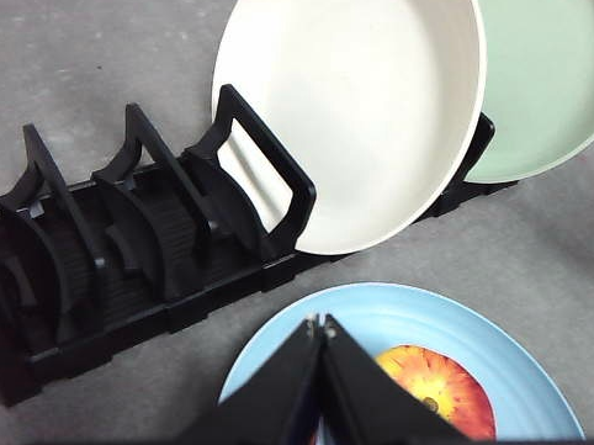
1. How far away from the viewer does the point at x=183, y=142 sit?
Close to 43.1 cm.
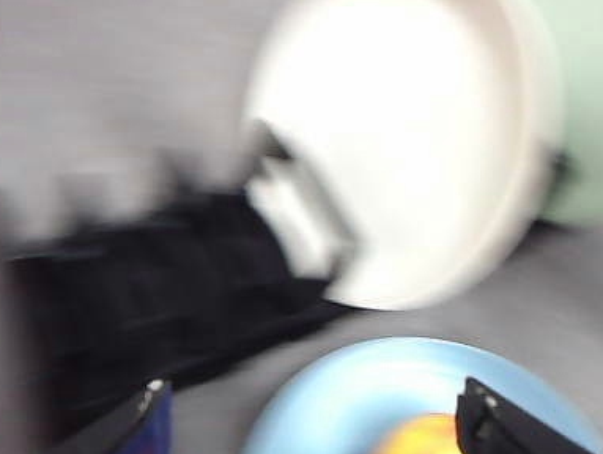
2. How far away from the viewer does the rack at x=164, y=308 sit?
Close to 41.0 cm.
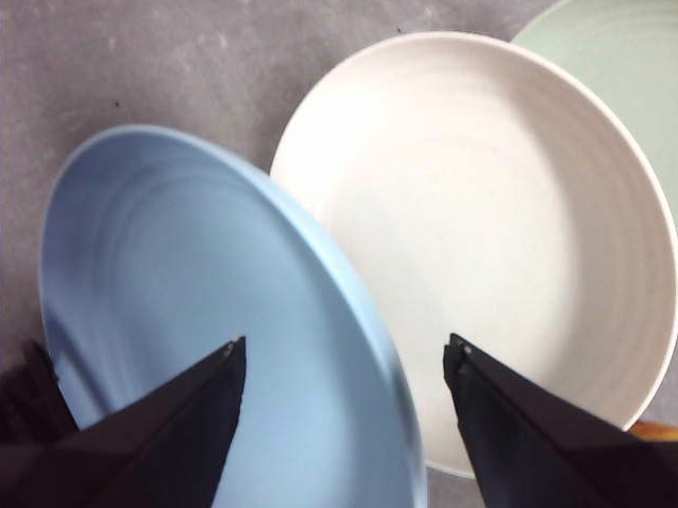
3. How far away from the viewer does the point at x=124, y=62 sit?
Close to 33.2 cm.
